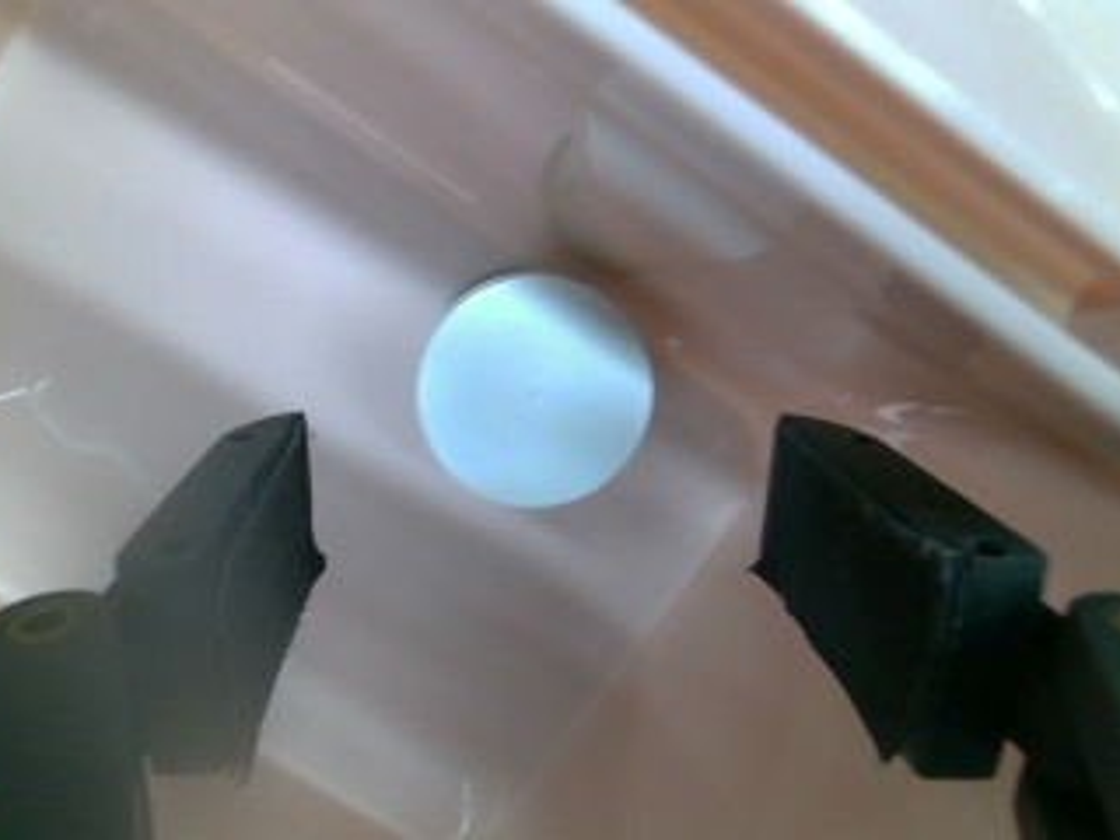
(1) the small silver cylinder broader than 7.8 cm
Solution: No
(2) Work out how far the small silver cylinder is from the camera's viewpoint. Tell me briefly.
Solution: Relative to the camera, the small silver cylinder sits at a depth of 13.0 cm.
